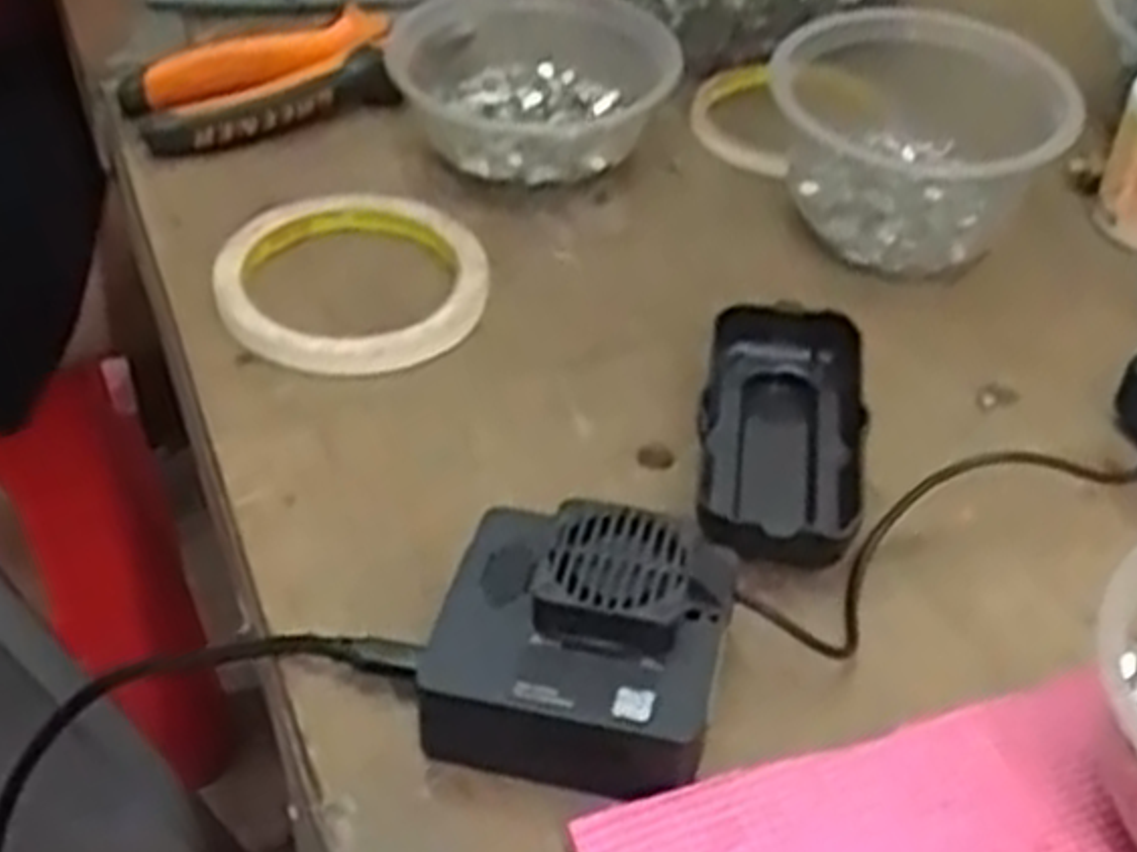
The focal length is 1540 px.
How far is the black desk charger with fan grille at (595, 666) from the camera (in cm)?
42.9
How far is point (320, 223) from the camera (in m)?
0.56
